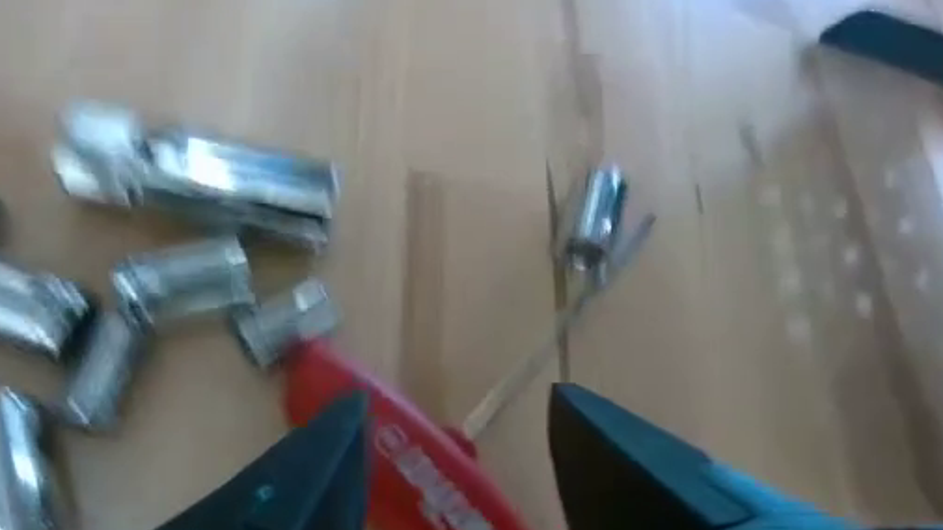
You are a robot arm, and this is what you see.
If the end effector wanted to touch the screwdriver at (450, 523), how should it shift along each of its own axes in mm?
left 5, down 27, forward 2
